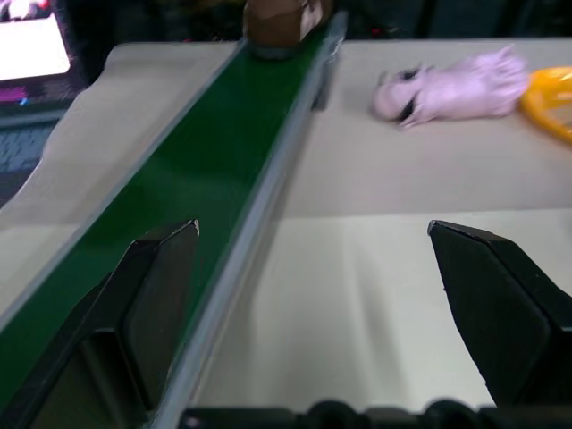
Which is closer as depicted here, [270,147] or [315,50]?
[270,147]

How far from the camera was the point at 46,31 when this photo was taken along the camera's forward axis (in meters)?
0.495

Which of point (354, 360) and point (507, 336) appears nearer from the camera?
point (507, 336)

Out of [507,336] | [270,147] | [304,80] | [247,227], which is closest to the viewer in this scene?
[507,336]

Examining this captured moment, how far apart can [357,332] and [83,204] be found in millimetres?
253

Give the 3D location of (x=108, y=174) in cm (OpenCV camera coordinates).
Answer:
(-17.0, -3.9, 33.7)

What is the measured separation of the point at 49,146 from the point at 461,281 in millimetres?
419

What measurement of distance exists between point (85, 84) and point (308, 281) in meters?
0.502

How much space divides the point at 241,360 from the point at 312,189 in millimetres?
162

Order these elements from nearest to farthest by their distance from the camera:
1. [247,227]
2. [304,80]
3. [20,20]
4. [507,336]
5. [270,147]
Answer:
[507,336] < [247,227] < [270,147] < [304,80] < [20,20]

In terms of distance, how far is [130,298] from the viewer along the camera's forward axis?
63mm

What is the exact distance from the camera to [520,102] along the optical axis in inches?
15.71

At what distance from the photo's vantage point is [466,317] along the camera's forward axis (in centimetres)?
8.3

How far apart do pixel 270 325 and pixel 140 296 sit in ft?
0.560

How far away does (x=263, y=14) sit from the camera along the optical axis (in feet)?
1.109

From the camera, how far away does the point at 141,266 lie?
0.229 feet

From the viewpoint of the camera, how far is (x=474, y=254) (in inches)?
3.22

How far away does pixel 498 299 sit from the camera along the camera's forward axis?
0.072 m

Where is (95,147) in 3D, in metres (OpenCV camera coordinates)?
(-0.201, -0.071, 0.369)

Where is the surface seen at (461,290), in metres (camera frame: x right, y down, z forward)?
(0.043, 0.018, 0.086)

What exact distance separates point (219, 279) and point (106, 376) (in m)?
0.117

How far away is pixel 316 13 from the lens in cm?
37.1
